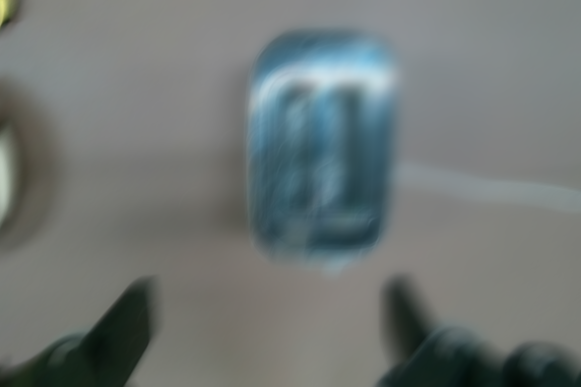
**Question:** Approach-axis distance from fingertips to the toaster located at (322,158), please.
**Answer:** 0.265 m along the approach axis.

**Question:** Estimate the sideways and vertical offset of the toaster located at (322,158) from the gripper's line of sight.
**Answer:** Adjust 0.043 m to the right and 0.014 m up.

